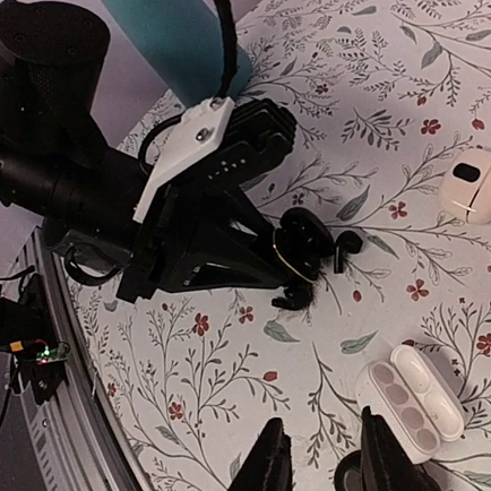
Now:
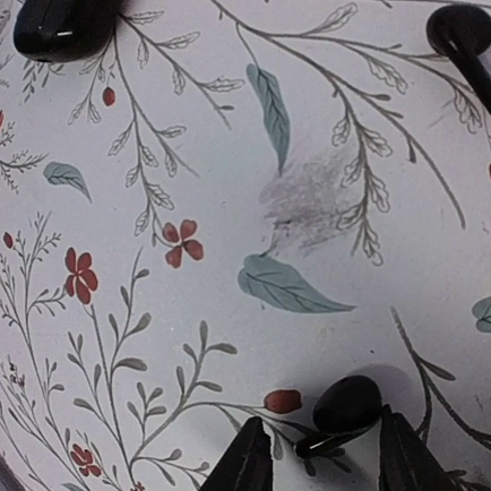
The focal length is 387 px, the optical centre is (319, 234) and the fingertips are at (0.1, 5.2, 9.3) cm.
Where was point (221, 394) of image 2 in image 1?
[248, 373]
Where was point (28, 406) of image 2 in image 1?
[152, 385]
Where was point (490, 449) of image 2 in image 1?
[345, 405]
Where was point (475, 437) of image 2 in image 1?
[339, 398]
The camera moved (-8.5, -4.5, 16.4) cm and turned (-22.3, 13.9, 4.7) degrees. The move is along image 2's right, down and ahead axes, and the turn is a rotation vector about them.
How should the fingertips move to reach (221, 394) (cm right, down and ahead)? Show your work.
In image 1: (248, 373)
Lens distortion: large, but it has little effect on this depth
With the camera's turn undone = (248, 373) rotated by (22.3, -13.9, -4.7) degrees = (157, 230)
Disparity in y = 230 - 394 = -164 px
Pixels from centre = 230 - 234 = -4 px
Depth = (focal length × move down - pixels from centre × move ahead) / disparity = (387 × (-4.5) - (-4) × 16.4) / (-164) = (-1741.5 - (-65.6)) / (-164) = -1675.9 / (-164) = 10.2 cm
Right of the camera ≈ -2.8 cm
Down from the camera ≈ 4.6 cm
From the fingertips = (right, down, depth) - fingertips = (-2.8, 4.6, 10.2) - (0.1, 5.2, 9.3) = (-2.9, -0.6, 0.9) cm
Is that point where the fingertips would close? maybe
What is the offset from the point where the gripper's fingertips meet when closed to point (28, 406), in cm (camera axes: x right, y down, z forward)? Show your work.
In image 1: (152, 385)
Lens distortion: too large to triangulate
Depth by eye ≈ 12.4 cm
Right of the camera ≈ -12.7 cm
Down from the camera ≈ 7.6 cm
From the fingertips = (right, down, depth) - fingertips = (-12.7, 7.6, 12.4) - (0.1, 5.2, 9.3) = (-12.8, 2.4, 3.1) cm
Is that point where the fingertips would close? no
